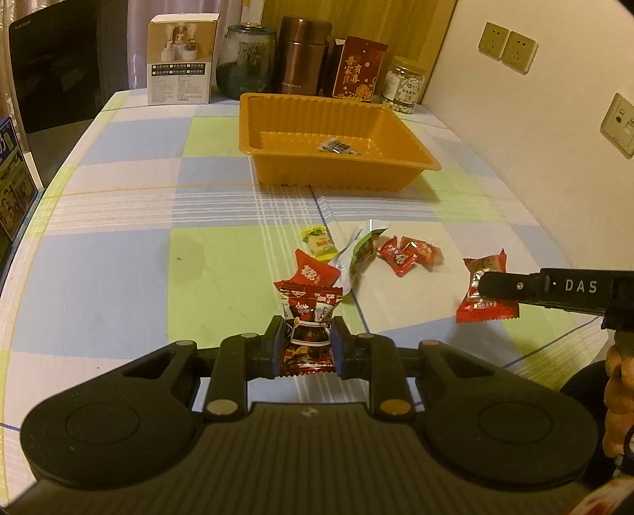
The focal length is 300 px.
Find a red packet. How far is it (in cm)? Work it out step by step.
Position in the image: (401, 260)
Edge pixels: (385, 243), (410, 268)
Size in the image = sqrt((410 - 385)^2 + (268 - 243)^2) = 35 px
True size ≈ 3.9 cm
Distance = focal length * true size / size in the image = 300 * 3.9 / 35 = 33.4 cm
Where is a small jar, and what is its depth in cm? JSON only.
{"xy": [403, 82], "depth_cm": 62.2}
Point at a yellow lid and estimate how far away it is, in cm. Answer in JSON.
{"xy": [399, 61], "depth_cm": 60.0}
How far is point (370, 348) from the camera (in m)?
0.094
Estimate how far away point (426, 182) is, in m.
0.464
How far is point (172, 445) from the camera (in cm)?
4.4
